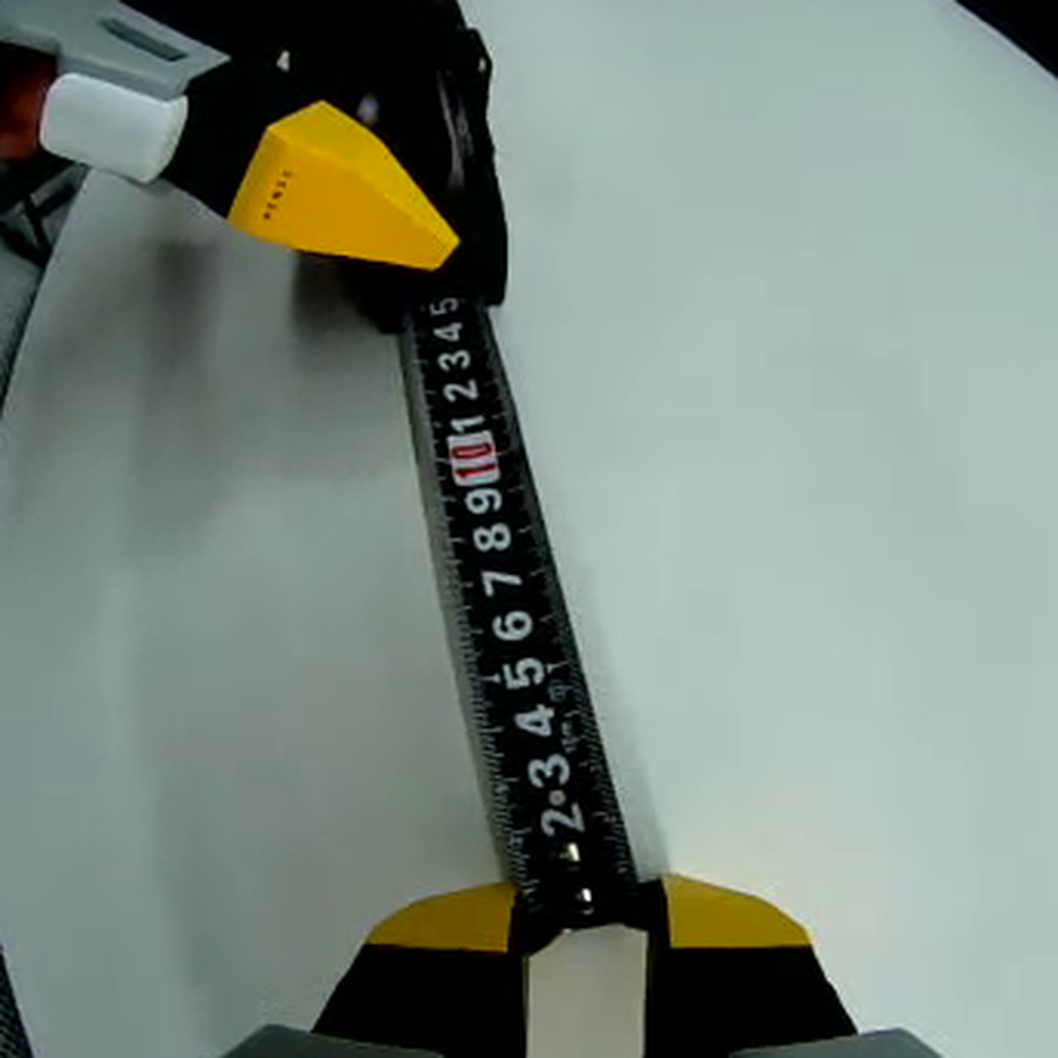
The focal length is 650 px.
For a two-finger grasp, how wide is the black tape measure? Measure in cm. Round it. ~2 centimetres
